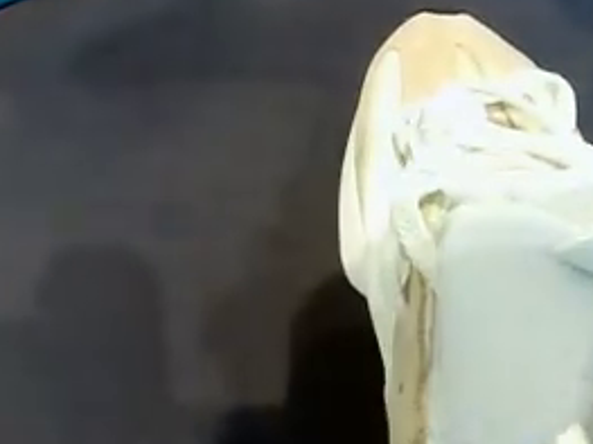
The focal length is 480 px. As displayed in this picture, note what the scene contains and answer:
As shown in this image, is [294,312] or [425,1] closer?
[294,312]

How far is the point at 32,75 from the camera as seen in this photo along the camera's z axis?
0.957 feet

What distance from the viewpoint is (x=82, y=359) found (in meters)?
0.22

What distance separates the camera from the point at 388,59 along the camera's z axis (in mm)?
175

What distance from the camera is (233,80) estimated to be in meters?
0.26

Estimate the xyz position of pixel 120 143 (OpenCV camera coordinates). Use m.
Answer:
(-0.100, -0.046, 0.254)

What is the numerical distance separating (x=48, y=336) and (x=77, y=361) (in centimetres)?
2.4

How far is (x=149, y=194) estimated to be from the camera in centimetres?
23.9

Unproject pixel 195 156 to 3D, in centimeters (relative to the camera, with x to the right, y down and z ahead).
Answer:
(-5.3, -3.4, 24.3)

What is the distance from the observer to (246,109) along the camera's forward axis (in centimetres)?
24.8

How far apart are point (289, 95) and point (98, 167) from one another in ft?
0.37

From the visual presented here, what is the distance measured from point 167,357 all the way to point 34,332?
0.279 ft

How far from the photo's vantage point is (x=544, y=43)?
0.785ft

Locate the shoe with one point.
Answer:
[524,343]

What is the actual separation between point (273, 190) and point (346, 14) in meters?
0.12

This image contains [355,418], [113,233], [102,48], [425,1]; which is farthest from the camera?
[102,48]

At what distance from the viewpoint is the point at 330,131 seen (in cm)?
23.5

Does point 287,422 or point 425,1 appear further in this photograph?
point 425,1
